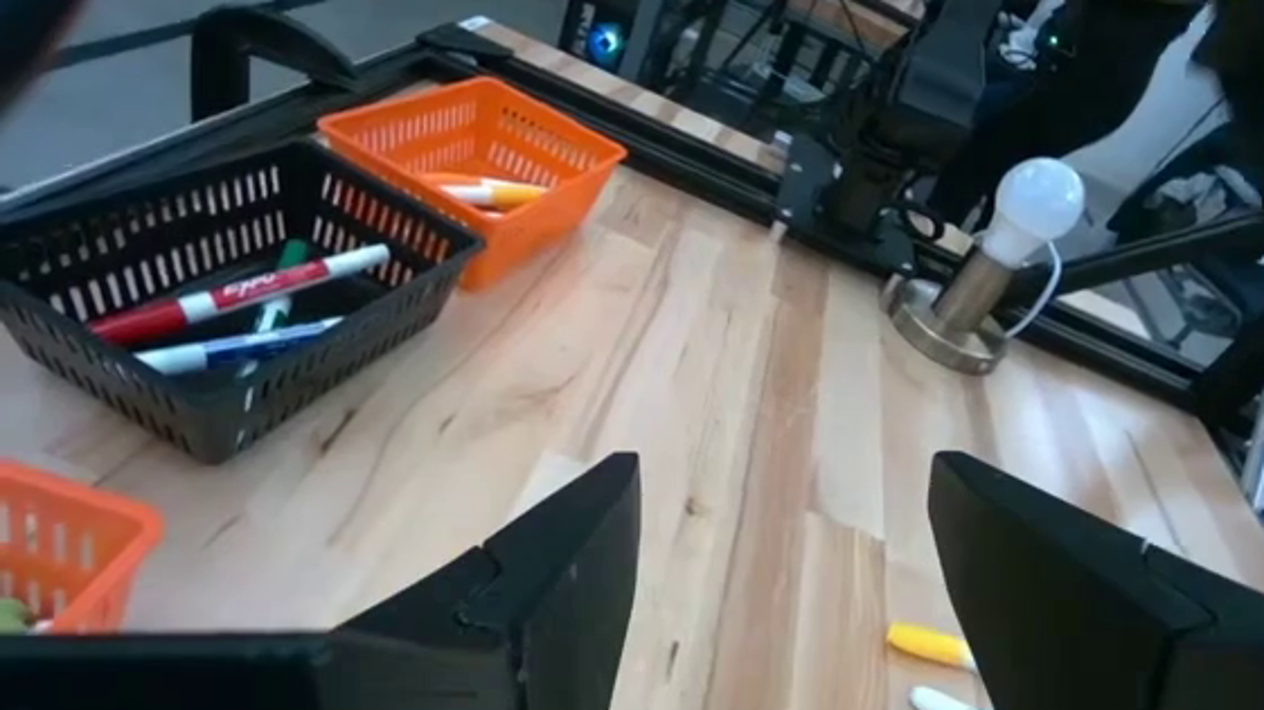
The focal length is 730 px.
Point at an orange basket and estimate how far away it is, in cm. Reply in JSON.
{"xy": [474, 129], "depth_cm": 49.6}
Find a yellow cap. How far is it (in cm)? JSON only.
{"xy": [913, 639], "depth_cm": 32.9}
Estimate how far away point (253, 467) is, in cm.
27.9
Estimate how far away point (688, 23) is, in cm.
265.1
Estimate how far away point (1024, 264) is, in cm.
58.4
